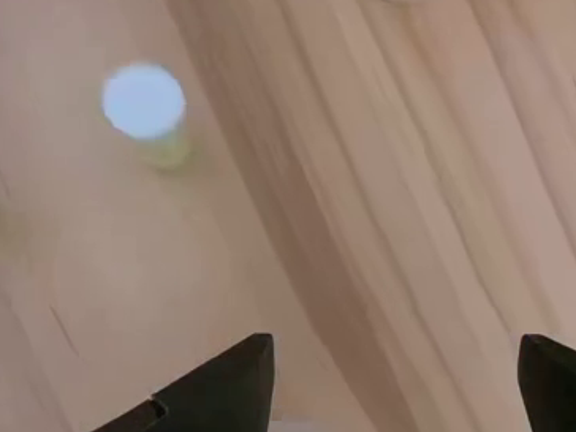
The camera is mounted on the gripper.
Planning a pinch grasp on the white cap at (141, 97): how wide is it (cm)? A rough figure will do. 3 cm
